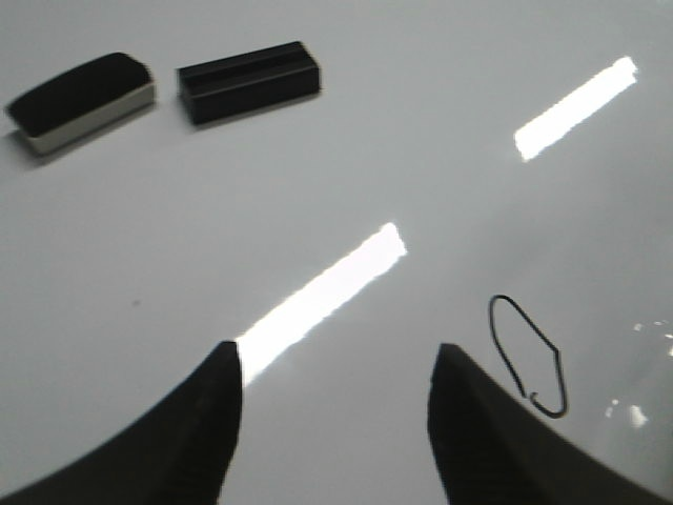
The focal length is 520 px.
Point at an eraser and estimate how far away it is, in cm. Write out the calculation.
Pixel: (221, 88)
Opposite edges: (182, 98), (317, 64)
Apparent size = √((317 − 182)² + (98 − 64)²) = 139 px
Real size ≈ 12.5 cm
Distance = focal length × real size / apparent size = 520 × 12.5 / 139 = 46.8 cm
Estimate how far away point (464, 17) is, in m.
0.586
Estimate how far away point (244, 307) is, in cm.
35.5
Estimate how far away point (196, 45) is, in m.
0.538
